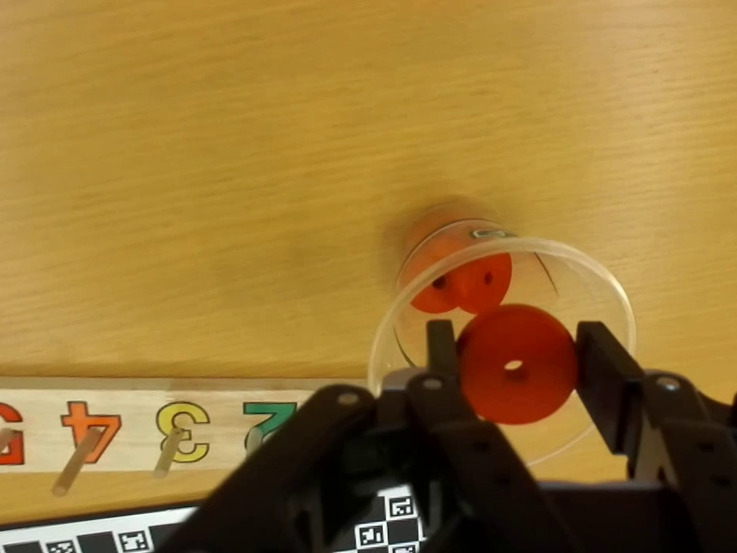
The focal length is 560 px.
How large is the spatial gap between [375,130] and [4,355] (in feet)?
0.712

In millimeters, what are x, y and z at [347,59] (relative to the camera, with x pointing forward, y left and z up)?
(245, 9, 93)

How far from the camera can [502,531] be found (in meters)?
0.074

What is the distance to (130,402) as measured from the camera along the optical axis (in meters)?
0.304

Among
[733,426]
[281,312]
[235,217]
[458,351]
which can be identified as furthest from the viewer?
[281,312]

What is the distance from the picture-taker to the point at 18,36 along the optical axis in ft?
0.775

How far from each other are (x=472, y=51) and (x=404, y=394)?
0.576ft

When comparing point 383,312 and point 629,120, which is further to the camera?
point 383,312

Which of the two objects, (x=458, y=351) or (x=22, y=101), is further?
(x=22, y=101)

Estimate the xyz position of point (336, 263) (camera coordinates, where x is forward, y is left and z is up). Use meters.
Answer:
(0.286, 0.016, 0.007)

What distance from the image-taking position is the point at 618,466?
1.183ft

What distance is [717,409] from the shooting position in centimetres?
12.0

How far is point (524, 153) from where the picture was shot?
0.265m

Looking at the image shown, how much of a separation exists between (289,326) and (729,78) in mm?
248

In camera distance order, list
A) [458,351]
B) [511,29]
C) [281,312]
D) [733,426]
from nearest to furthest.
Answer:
[733,426]
[458,351]
[511,29]
[281,312]

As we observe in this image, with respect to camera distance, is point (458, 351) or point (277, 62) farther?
point (277, 62)

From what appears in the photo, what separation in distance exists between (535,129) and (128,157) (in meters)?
0.185

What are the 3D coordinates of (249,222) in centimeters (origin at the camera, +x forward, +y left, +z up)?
(27.5, 5.6, 2.6)

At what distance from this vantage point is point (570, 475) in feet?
1.184

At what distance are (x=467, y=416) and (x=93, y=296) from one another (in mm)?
235

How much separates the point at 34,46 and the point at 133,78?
0.121 feet

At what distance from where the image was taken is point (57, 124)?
0.825ft

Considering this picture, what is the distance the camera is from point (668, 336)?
1.042 ft
